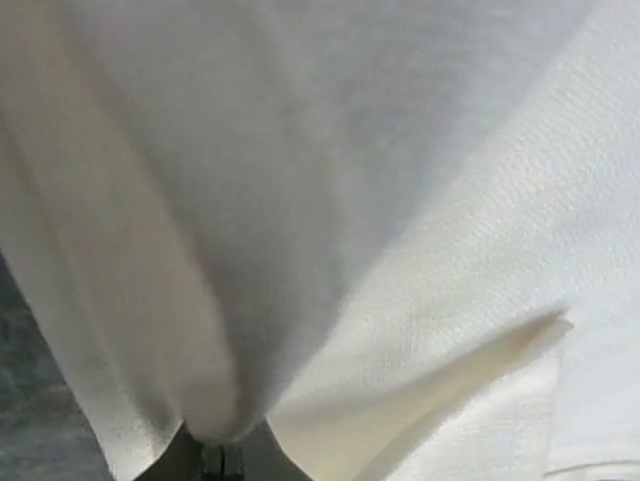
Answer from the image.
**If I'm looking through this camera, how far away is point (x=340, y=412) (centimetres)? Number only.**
16.6

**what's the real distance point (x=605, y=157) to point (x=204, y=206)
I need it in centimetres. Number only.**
7.5

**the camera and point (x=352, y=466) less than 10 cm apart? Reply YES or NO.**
NO

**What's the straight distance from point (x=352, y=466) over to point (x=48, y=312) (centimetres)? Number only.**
10.5

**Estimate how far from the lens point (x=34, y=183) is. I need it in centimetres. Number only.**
9.6

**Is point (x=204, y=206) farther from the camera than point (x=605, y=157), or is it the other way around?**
point (x=605, y=157)

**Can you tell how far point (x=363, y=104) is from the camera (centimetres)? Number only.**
10.9

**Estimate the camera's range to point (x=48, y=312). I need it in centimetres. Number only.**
11.3

